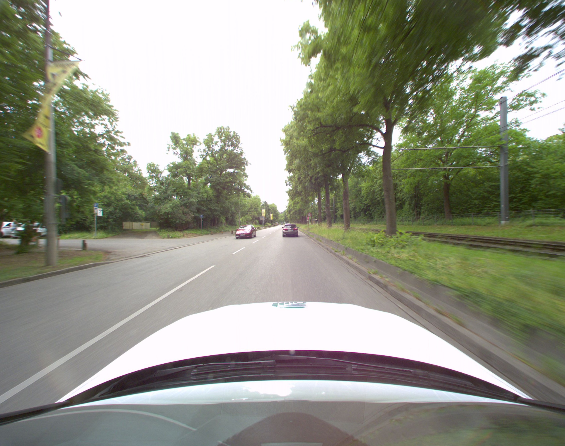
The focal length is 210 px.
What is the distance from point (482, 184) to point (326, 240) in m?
21.1

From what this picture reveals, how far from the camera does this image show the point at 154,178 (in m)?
33.0

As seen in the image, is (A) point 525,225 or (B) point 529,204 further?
(B) point 529,204

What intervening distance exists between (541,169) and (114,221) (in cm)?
4044

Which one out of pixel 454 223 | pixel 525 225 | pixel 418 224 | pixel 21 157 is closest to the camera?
pixel 21 157

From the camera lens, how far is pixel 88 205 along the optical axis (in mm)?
11303

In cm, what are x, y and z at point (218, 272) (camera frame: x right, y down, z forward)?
(-211, 157, 662)

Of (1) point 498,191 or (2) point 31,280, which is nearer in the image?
(2) point 31,280

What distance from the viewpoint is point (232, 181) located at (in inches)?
1381

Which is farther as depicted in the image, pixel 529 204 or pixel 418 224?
pixel 418 224

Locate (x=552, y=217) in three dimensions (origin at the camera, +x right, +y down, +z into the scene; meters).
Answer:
(19.57, -0.33, 15.57)

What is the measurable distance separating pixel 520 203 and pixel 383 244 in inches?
759

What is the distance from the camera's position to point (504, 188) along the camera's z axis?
1789 cm

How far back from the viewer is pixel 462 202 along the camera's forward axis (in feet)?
78.4

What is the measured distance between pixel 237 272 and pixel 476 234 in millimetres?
20521

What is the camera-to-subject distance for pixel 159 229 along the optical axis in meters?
27.1

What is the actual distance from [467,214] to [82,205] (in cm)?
3288

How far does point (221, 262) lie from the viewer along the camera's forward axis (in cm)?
833

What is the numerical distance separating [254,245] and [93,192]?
9.80m

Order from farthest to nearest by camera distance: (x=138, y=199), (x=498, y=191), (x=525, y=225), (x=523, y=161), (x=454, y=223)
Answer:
(x=138, y=199) → (x=454, y=223) → (x=498, y=191) → (x=523, y=161) → (x=525, y=225)

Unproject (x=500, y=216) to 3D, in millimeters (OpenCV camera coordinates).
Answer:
(18006, -446, 17779)

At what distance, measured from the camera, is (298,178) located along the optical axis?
23.8 m

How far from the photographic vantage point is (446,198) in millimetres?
24688
